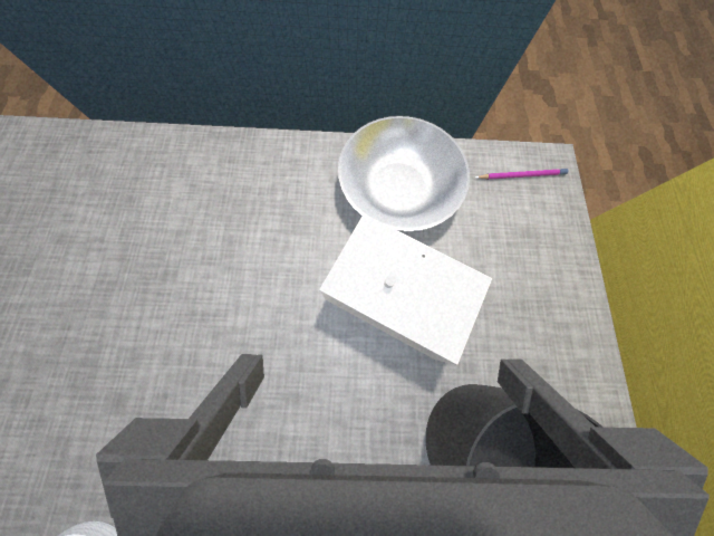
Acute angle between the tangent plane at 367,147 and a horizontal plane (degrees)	43
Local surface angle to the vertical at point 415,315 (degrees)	90
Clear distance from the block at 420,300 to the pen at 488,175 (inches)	6
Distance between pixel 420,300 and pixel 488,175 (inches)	9
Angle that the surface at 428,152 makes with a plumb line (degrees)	51
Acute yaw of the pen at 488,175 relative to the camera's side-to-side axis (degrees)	5
